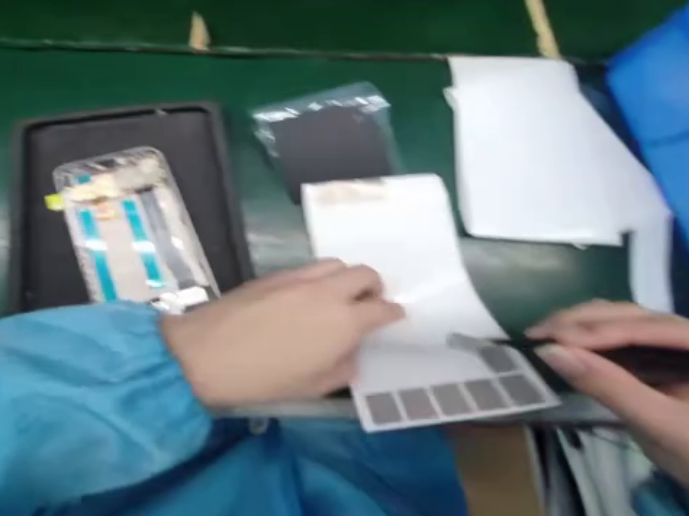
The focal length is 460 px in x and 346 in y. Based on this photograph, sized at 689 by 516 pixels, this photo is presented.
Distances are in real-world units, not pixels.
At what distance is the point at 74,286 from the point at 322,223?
17.7cm

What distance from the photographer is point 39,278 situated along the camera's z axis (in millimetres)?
283

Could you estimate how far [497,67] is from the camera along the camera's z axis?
0.376 m

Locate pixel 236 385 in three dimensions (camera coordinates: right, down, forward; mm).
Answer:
(-52, 75, 233)

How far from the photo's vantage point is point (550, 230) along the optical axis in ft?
1.222

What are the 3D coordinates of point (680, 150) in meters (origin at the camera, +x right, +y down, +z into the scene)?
(0.234, -0.107, 0.375)

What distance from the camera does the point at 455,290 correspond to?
1.167ft

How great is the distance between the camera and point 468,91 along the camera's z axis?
0.368m

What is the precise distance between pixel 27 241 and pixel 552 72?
1.434 feet

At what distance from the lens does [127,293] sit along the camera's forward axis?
0.293 meters

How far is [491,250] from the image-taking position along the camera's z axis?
1.214 feet

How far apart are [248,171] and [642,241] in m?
0.291

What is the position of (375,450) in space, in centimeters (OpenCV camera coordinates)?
(1.7, 21.0, 48.4)

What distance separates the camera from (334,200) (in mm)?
330

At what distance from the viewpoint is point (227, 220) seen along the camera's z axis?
1.014ft

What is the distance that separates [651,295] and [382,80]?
27.4 cm
